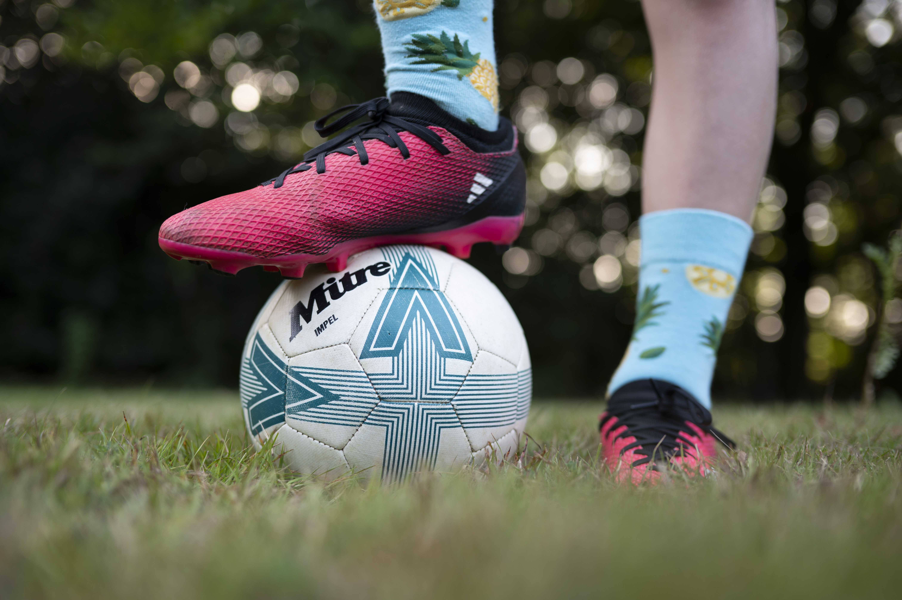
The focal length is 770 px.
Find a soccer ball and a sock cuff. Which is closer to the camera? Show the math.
Soccer ball: pixel (387, 367), depth ≈ 53.6 cm
Sock cuff: pixel (695, 238), depth ≈ 61.6 cm
Comparison: 53.6 < 61.6
Closer to the camera: soccer ball
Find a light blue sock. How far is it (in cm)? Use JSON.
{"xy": [684, 297], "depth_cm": 61.8}
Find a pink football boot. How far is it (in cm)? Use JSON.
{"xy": [365, 195], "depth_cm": 56.0}
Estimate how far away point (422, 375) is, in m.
0.538
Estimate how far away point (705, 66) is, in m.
0.614
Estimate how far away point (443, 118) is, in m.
0.597
